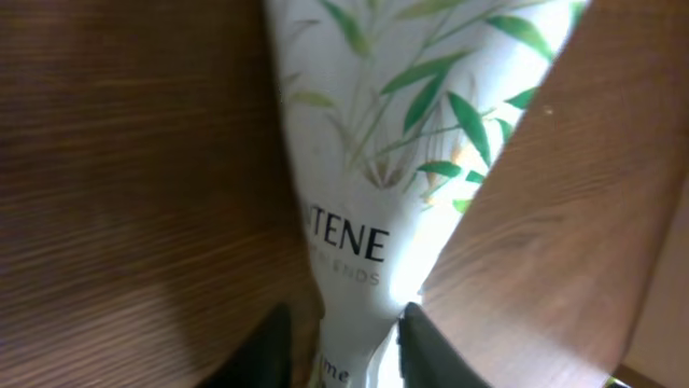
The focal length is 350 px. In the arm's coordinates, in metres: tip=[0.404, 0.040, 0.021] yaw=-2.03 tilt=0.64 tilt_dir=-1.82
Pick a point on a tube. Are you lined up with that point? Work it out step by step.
Tube: at (412, 74)
Where the gripper would land if lowered vertically: (340, 321)
Offset right in the image ≈ 0.012 m
Offset up in the image ≈ 0.063 m
Image right, in the arm's axes = (cos(yaw), sin(yaw)) = (cos(-2.03), sin(-2.03)) = (-0.443, -0.896)
Image up, in the arm's axes = (-sin(yaw), cos(yaw)) = (0.896, -0.443)
Move = offset right × image right + offset up × image up = 0.012 × (-0.443, -0.896) + 0.063 × (0.896, -0.443) = (0.051, -0.039) m
Goal = tip + move = (0.404, 0.040) + (0.051, -0.039) = (0.455, 0.001) m
Length of the move = √(0.051² + (-0.039)²) = 0.064 m
Lined up (within 0.02 m)? 0.064 ≥ 0.02, so no
